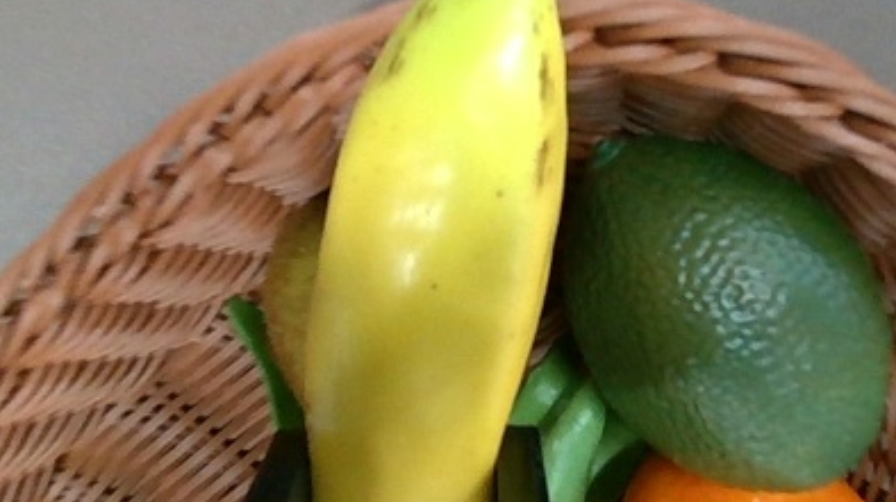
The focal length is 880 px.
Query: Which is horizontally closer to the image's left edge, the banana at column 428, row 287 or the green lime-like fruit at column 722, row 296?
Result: The banana
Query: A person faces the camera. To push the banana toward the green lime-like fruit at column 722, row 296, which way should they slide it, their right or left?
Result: Left
